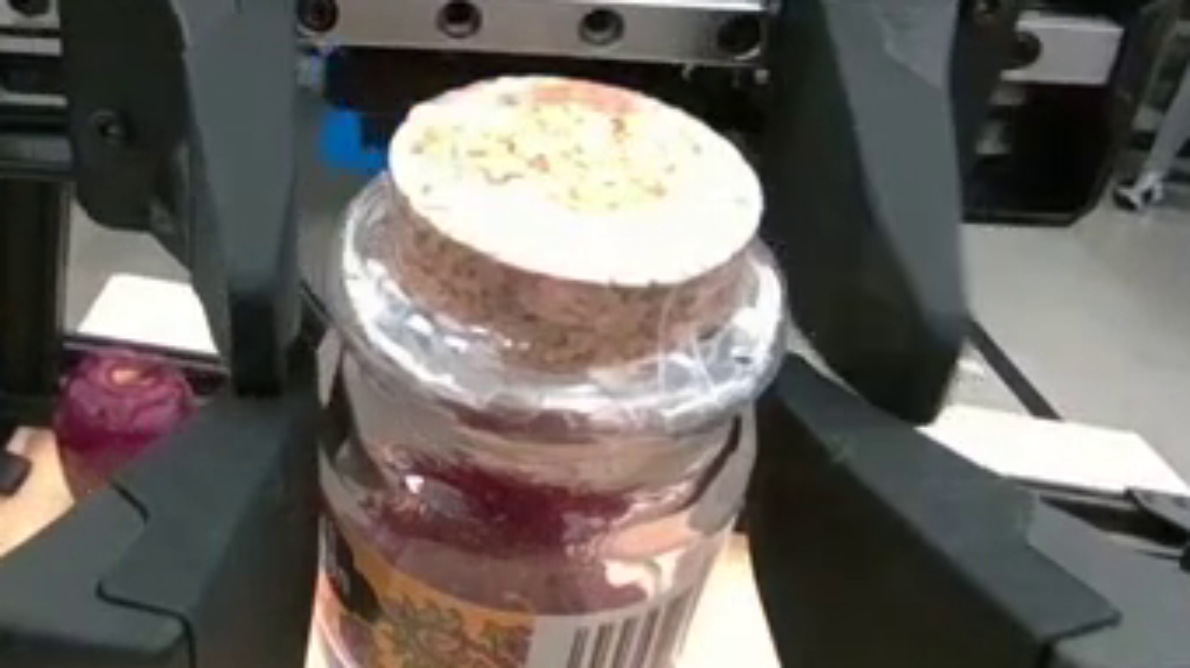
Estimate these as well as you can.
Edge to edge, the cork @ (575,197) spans 29mm.
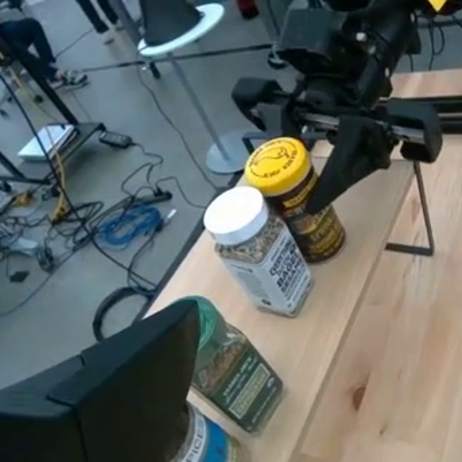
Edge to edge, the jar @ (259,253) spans 52mm.
